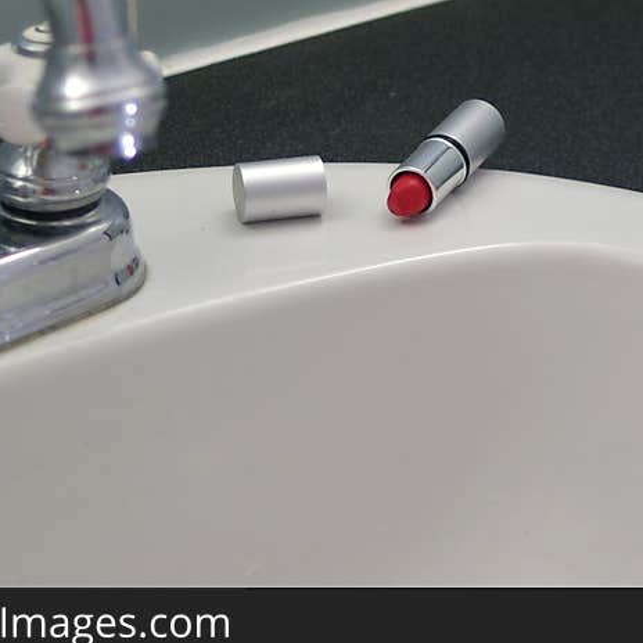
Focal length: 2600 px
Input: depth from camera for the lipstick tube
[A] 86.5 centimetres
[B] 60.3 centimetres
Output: A
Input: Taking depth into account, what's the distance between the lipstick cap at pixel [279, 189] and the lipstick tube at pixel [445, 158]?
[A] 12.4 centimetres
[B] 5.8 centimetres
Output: B
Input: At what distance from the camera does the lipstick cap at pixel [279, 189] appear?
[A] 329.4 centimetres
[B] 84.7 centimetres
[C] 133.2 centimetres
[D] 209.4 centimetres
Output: B
